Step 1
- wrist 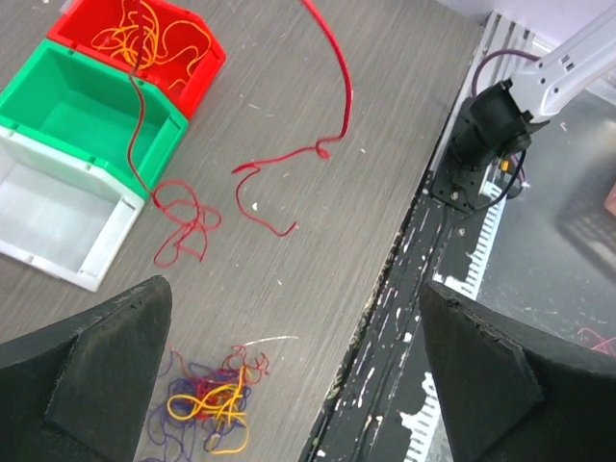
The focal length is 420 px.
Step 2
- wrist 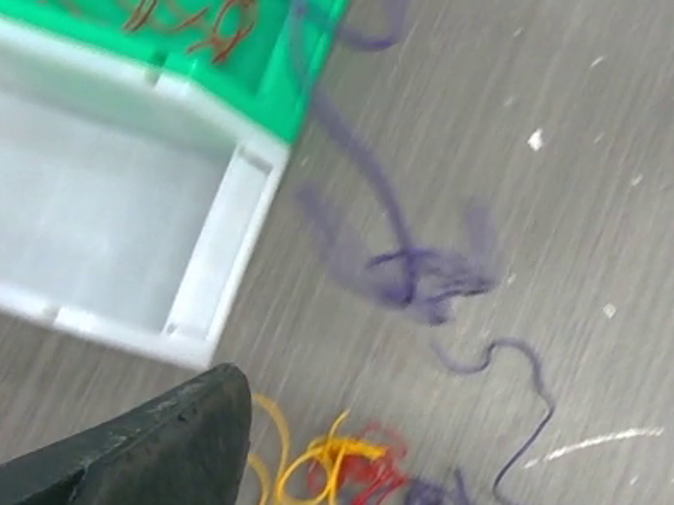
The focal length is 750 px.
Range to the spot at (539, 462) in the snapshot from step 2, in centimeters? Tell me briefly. Roughly 38.1 cm from the viewpoint.
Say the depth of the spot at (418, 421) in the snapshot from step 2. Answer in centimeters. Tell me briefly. Roughly 39.0 cm from the viewpoint.
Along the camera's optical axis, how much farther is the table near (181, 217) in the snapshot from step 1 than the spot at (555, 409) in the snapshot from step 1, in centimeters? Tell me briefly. Around 46.1 cm, I think.
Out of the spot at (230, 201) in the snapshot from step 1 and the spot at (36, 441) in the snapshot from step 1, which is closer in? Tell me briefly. Closer: the spot at (36, 441) in the snapshot from step 1
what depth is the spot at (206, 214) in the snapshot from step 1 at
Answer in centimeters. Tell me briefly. Roughly 53.9 cm from the viewpoint.
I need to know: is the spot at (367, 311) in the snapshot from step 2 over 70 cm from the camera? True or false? false
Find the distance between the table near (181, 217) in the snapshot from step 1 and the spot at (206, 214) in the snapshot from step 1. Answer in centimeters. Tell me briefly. About 3.2 cm apart.
